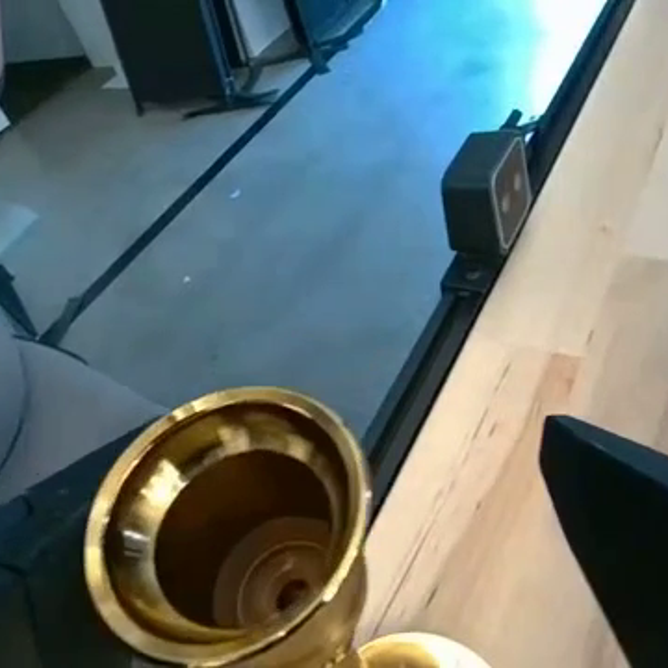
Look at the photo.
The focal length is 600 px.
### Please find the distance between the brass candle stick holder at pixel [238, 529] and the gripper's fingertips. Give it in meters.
Roughly 0.034 meters.

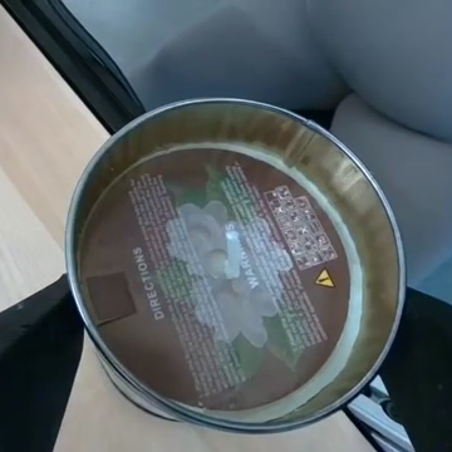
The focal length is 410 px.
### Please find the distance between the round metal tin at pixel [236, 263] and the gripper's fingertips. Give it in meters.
Roughly 0.015 meters.

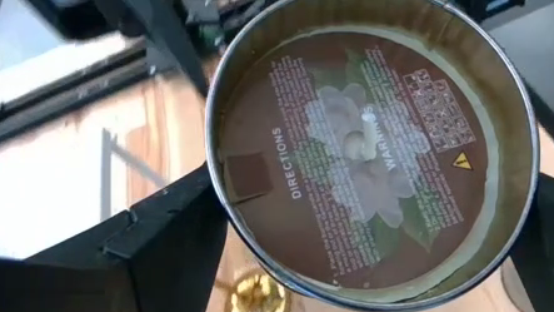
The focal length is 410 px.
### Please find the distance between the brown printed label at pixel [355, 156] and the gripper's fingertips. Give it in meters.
Roughly 0.013 meters.

